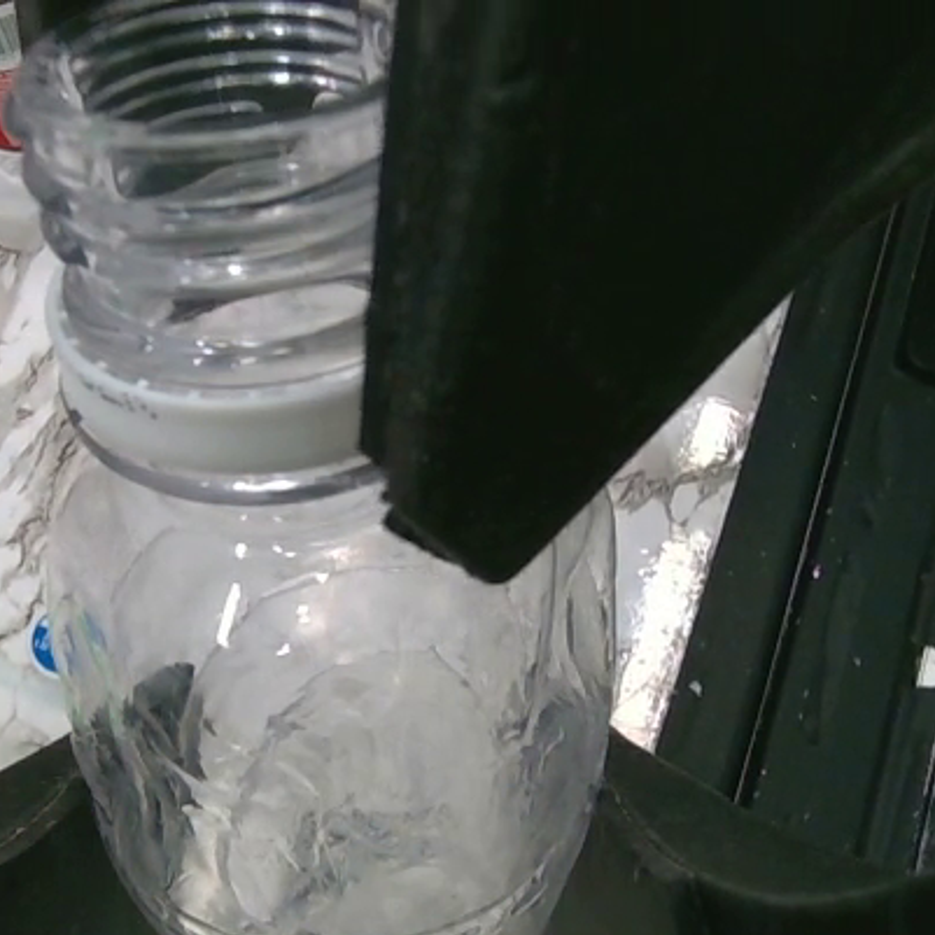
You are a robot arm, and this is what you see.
Turn this picture through a full turn: is the white cap at (169, 425) then on the left or right of it? Left
Would pulling the white cap at (169, 425) to the right bring it closer to the centre of the photo? Yes
